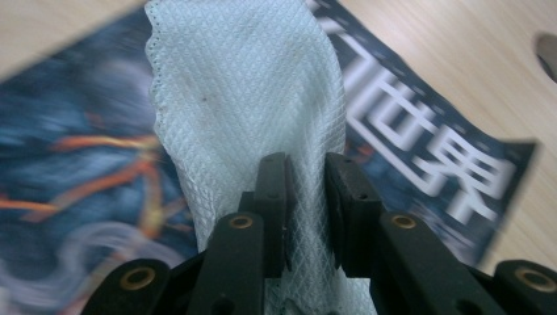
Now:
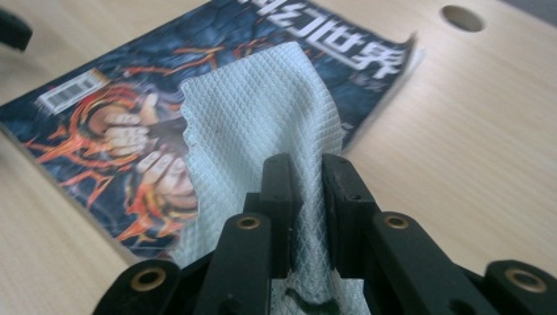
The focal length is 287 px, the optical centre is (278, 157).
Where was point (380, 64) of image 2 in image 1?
[461, 187]
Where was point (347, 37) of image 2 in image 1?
[408, 111]
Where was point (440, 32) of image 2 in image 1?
[533, 89]
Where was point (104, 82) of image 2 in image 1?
out of view
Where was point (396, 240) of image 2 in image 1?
on the gripper
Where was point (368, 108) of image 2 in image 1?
hidden
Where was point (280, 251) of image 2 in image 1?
on the gripper
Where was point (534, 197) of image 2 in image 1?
out of view
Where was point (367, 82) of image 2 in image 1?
[439, 230]
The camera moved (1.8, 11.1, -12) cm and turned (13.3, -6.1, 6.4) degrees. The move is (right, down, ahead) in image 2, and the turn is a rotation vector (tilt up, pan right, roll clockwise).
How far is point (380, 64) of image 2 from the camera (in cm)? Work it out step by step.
In image 1: (461, 187)
Lens distortion: small
With the camera's turn undone = (461, 187) rotated by (-13.3, 6.1, -6.4) degrees = (524, 237)
Disparity in y = 237 − 64 = 173 px
Pixels from centre = 237 − 157 = 80 px
Depth = (focal length × move down − pixels from centre × move ahead) ÷ disparity = (287 × 11.1 − 80 × (-12)) ÷ 173 = (3185.7 − (-960)) ÷ 173 = 4145.7 ÷ 173 = 24.0 cm
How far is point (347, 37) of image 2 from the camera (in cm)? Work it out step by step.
In image 1: (408, 111)
Lens distortion: small
With the camera's turn undone = (408, 111) rotated by (-13.3, 6.1, -6.4) degrees = (442, 161)
Disparity in y = 161 − 37 = 124 px
Pixels from centre = 161 − 157 = 4 px
Depth = (focal length × move down − pixels from centre × move ahead) ÷ disparity = (287 × 11.1 − 4 × (-12)) ÷ 124 = (3185.7 − (-48)) ÷ 124 = 3233.7 ÷ 124 = 26.1 cm
